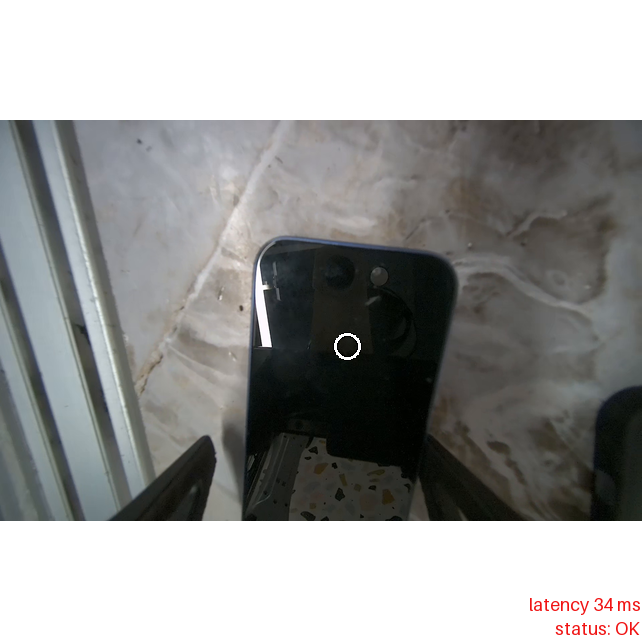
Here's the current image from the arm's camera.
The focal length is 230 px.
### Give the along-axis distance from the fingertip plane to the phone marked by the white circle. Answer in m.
0.009 m

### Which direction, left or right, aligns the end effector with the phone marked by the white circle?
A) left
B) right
B) right

